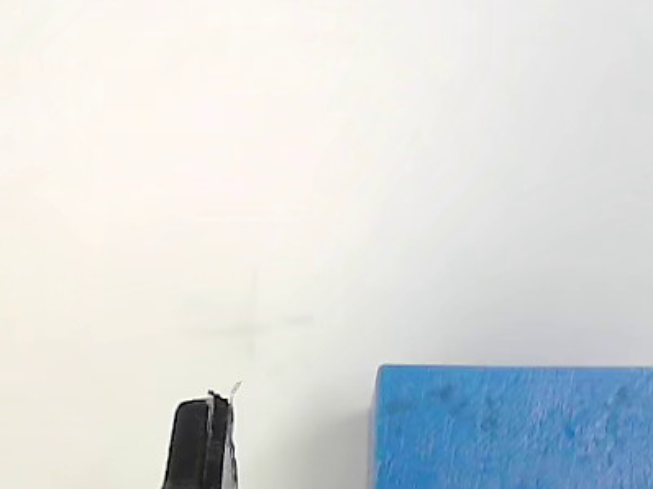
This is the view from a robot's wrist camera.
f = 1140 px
### From the surface at (450, 196), how far is the surface at (132, 76)?
(A) 1 in
(B) 2 in
(C) 5 in
(D) 3 in
D

### Range to the surface at (132, 76)?
(A) 6 in
(B) 4 in
(C) 9 in
(D) 14 in
C

### Tell me the distance between the surface at (604, 237) and the surface at (86, 314).
(A) 7 in
(B) 4 in
B

### Need depth of the surface at (604, 237) from the camera.
(A) 18 in
(B) 9 in
B

### Quick check: how far is the surface at (443, 286) from the surface at (187, 373)?
(A) 1 in
(B) 2 in
(C) 4 in
B

### How far does the surface at (10, 486) lie from the point of view of this shot?
(A) 5 in
(B) 3 in
(C) 8 in
(D) 1 in
C

### Guess how far the surface at (86, 314) is from the lens.
(A) 6 in
(B) 12 in
(C) 4 in
(D) 9 in
D

### How far back from the lens is the surface at (187, 373)?
(A) 5 in
(B) 8 in
(C) 3 in
B

